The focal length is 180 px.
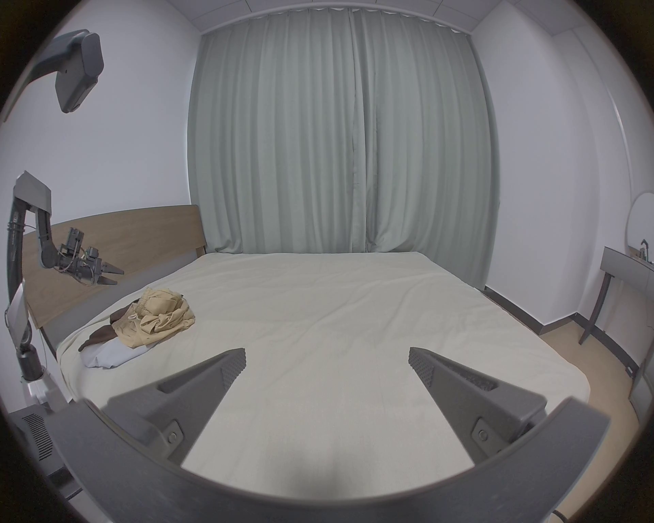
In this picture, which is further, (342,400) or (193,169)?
(193,169)

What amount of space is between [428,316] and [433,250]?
41.75 inches

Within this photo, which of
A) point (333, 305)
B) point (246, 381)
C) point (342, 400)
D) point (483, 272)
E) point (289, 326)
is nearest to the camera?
point (342, 400)

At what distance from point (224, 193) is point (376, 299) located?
1461 millimetres

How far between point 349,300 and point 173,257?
4.401 feet

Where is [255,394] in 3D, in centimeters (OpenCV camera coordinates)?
(-15.7, 29.5, 32.1)

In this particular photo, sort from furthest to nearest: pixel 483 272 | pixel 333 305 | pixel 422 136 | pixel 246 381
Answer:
pixel 483 272 > pixel 422 136 > pixel 333 305 > pixel 246 381

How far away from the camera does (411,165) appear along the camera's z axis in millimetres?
1195

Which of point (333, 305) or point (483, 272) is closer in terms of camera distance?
point (333, 305)

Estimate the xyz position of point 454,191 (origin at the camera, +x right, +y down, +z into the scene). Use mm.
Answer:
(1064, -579, 1205)

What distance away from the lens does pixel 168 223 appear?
1041 mm

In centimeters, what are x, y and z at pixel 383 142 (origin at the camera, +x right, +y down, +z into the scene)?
(43.6, -92.2, 116.9)

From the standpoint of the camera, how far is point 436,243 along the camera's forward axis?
1.385 m

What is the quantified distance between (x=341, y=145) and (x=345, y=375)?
1.451m

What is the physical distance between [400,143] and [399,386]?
1508 millimetres

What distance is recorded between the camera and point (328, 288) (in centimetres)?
82.2

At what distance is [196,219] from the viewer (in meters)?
1.336

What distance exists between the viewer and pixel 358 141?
1154mm

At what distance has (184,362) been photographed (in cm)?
37.5

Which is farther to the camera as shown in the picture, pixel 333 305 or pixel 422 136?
pixel 422 136

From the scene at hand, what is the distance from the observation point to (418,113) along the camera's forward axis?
1.038 m

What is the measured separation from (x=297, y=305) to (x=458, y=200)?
1.488 m

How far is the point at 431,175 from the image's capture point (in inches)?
47.15
